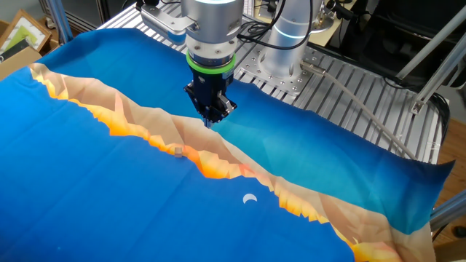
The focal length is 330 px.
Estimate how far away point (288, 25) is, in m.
0.99
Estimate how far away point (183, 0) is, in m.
0.49
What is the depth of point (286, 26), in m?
1.00
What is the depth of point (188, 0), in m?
0.48
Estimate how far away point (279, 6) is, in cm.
99.4
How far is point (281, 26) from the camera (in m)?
1.01
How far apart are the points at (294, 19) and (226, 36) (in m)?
0.52
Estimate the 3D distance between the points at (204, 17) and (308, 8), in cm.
55.0
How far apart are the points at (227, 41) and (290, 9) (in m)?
0.51
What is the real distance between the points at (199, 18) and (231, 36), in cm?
6.0
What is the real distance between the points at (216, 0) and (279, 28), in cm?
58.7
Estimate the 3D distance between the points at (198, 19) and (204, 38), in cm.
3.2
